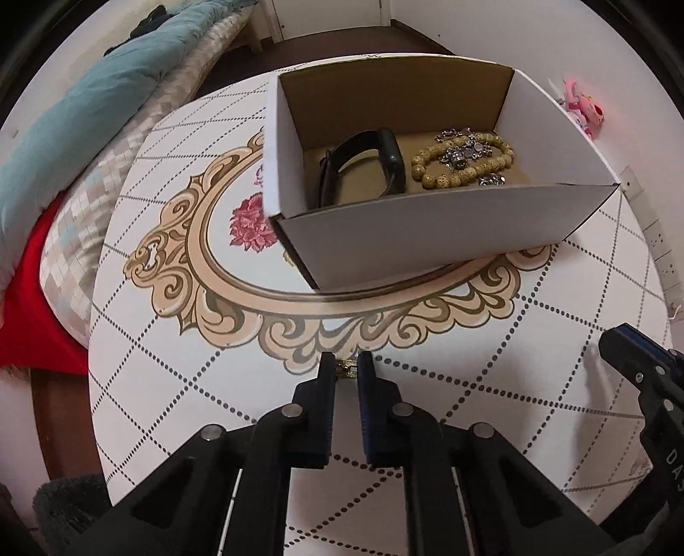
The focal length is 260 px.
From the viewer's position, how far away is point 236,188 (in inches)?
6.95

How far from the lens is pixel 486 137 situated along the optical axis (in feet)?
0.526

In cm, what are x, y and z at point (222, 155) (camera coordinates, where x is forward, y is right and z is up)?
(19.4, -10.8, 12.1)

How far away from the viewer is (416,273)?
0.463ft

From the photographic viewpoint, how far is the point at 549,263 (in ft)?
0.438

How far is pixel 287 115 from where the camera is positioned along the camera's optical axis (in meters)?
0.125

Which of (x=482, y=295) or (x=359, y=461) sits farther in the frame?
(x=482, y=295)

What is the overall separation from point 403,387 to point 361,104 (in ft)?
0.581

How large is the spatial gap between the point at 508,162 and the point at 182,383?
0.275 metres

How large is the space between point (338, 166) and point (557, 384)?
194 millimetres

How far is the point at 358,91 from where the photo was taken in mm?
136

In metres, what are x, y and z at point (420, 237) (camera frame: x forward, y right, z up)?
(0.103, 0.031, 0.022)

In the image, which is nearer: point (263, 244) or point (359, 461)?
point (359, 461)

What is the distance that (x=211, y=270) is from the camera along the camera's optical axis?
0.512 feet

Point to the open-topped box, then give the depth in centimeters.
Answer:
(427, 231), 9.9 centimeters

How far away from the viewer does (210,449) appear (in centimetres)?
5.4

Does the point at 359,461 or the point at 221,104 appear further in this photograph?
the point at 221,104

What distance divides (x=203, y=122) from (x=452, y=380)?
0.335 metres
